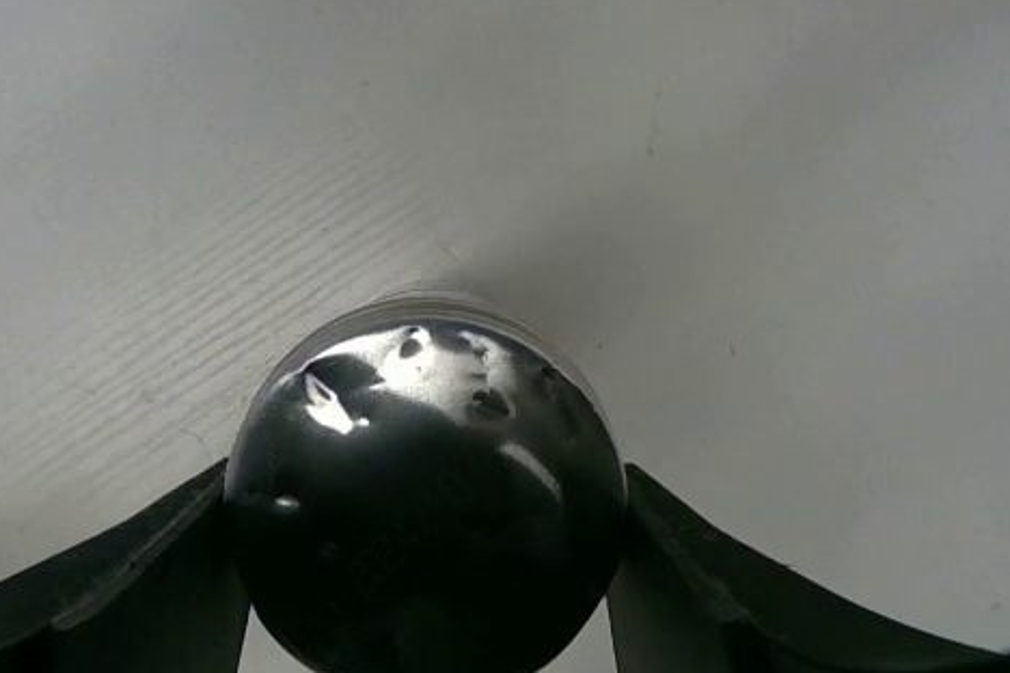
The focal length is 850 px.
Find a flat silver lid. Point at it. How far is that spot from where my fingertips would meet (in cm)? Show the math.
Where the fingertips would meet: at (433, 478), depth ≈ 14.9 cm
Flat silver lid: at (426, 510), depth ≈ 11.5 cm
Ahead = object depth - fingertip depth = 11.5 - 14.9 = -3.4 cm
Right of the fingertips ≈ 0.0 cm
Down from the fingertips ≈ 0.1 cm
Distance = sqrt(ahead^2 + right^2 + down^2) = sqrt((-3.4)^2 + 0.0^2 + 0.1^2) = 3.4 cm
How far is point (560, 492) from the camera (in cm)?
11.6
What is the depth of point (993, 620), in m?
0.284
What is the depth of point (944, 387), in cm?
27.5
